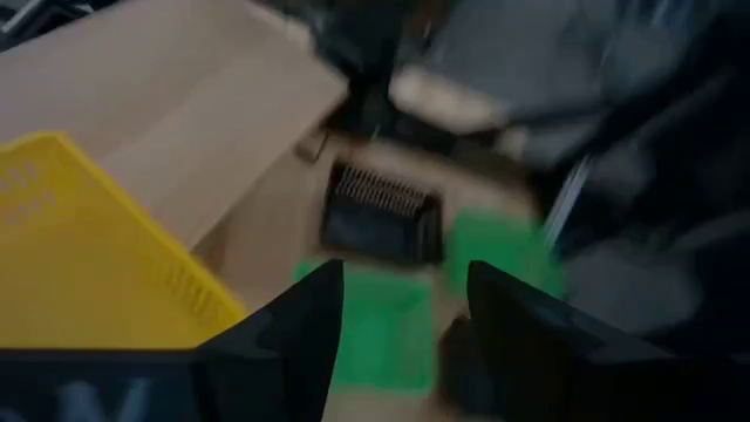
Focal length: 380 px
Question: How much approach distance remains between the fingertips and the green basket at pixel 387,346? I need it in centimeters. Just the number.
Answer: 25.6

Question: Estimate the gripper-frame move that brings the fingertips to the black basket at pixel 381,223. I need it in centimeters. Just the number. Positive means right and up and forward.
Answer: -0.7, -12.6, 37.1

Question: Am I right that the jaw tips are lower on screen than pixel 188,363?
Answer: Nope.

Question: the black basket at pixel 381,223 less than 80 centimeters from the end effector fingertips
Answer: Yep.

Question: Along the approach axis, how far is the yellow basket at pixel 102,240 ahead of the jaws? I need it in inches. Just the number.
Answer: 4.4

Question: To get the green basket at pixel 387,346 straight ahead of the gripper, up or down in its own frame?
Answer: down

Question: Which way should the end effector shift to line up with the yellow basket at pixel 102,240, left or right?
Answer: left

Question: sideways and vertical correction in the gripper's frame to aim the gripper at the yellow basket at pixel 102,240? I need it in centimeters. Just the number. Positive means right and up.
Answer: -17.8, -3.7

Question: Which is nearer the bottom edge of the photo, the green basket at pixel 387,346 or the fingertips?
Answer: The green basket at pixel 387,346.

